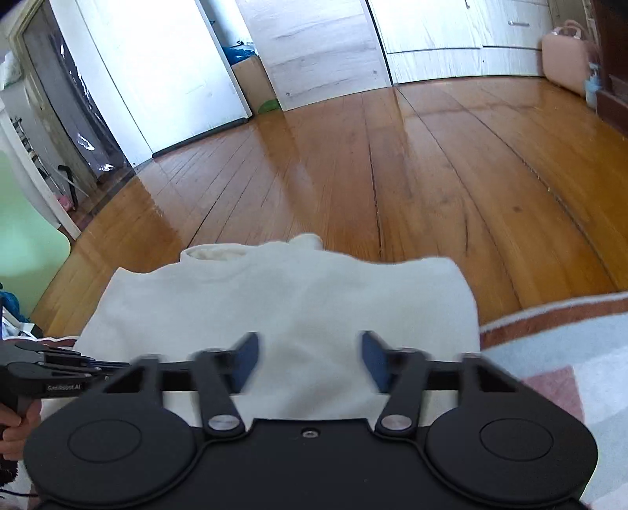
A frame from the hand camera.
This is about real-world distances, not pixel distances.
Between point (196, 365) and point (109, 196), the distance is 142.1 centimeters.
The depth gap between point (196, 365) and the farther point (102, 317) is 27.6 centimeters.
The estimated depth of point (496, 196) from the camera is 33.5 centimeters.
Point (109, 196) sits 111.6 centimeters from the camera.
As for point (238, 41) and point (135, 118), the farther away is point (135, 118).
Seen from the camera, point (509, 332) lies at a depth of 20.4 centimeters.
